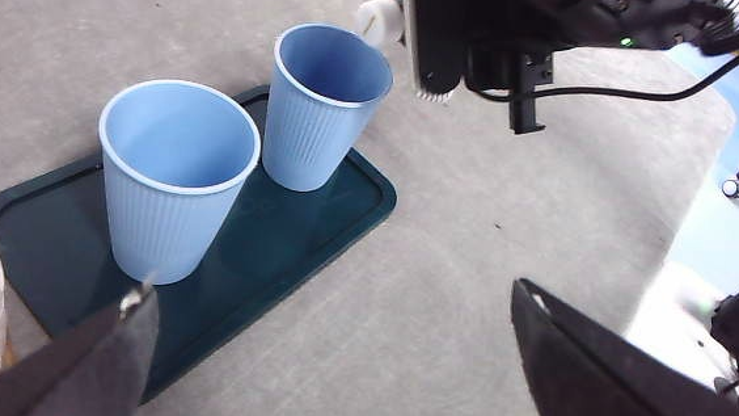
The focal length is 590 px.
Q: Where should a robot be, left or right of the cup, to push it away from the side edge of the picture it's nearest?
A: Left
Q: Placing cropped thumbnails of the white cap located at (385, 19) and the cup side by side in their original left-to-right order, which would be at the right end, the cup or the white cap located at (385, 19)?
A: The white cap
Q: In a Cartesian frame with y pointing up over the image, would subtracting the y of the cup from the y of the white cap located at (385, 19) give a negative or positive number?
A: Positive
Q: If this image loads line by line from the top down, which of the cup or the white cap located at (385, 19) appears on screen first?
A: The white cap
